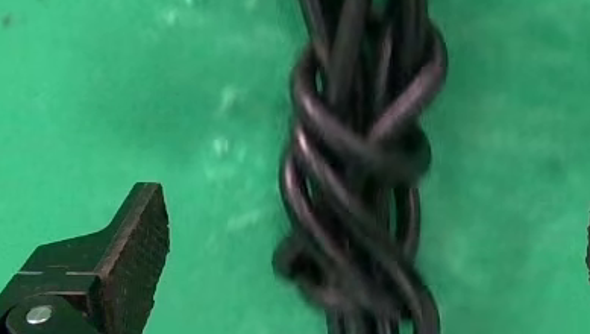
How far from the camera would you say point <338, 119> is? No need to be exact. 16 cm
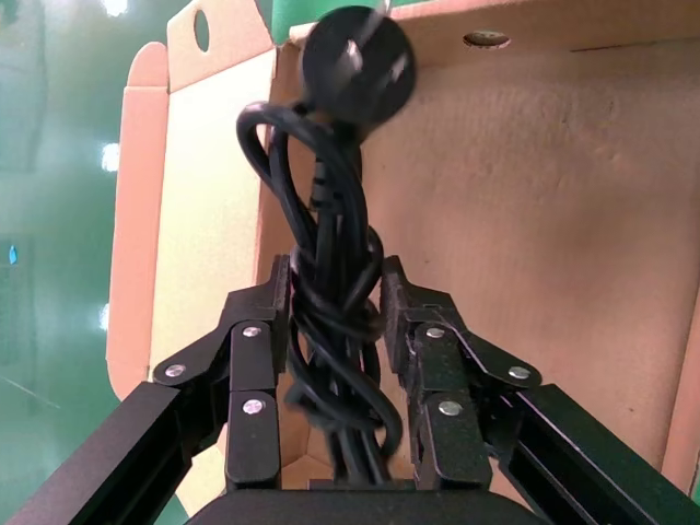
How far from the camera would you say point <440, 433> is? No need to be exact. 9 cm
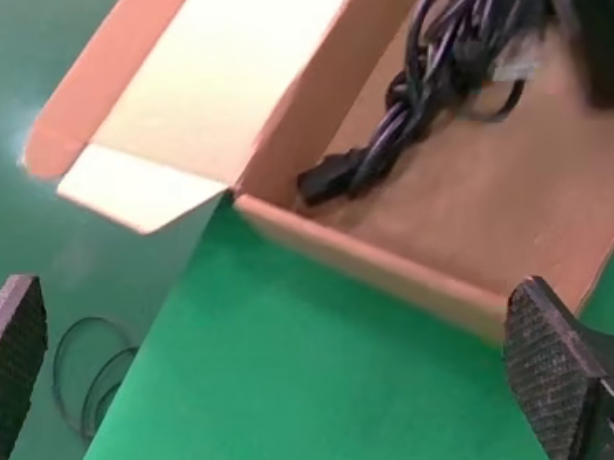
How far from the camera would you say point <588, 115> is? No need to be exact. 40 cm
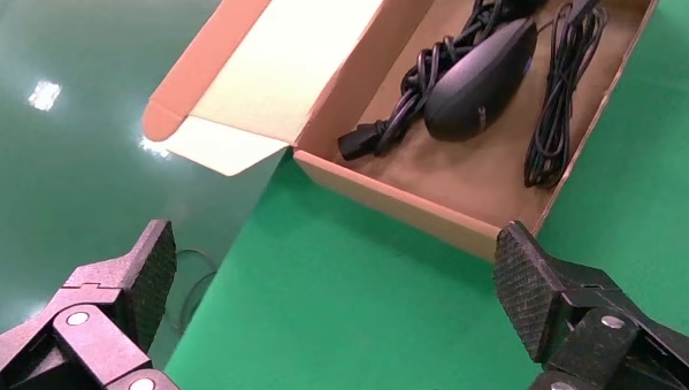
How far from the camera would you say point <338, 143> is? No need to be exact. 43 cm
